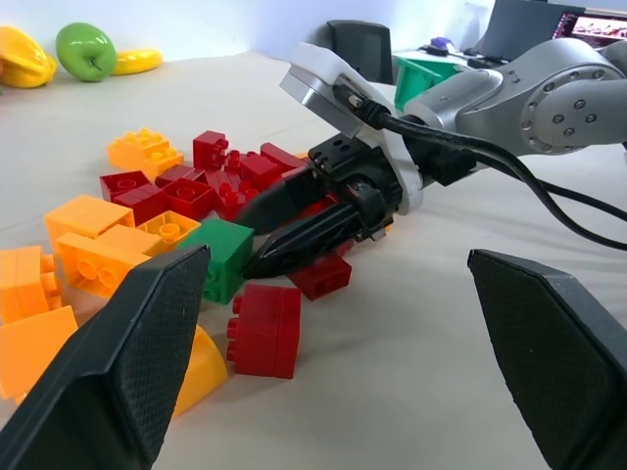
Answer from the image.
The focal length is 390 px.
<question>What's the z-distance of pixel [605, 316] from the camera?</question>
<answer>about 6.6 centimetres</answer>
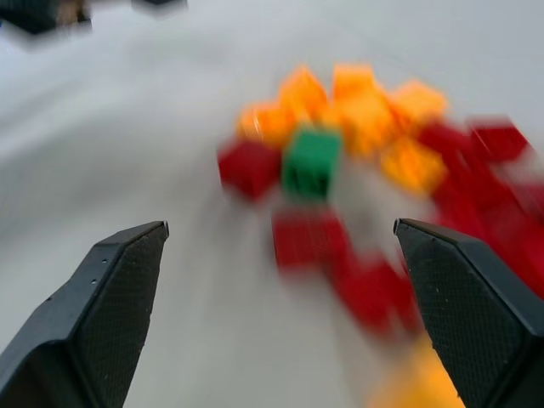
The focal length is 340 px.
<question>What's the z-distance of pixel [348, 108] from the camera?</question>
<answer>about 23.0 centimetres</answer>
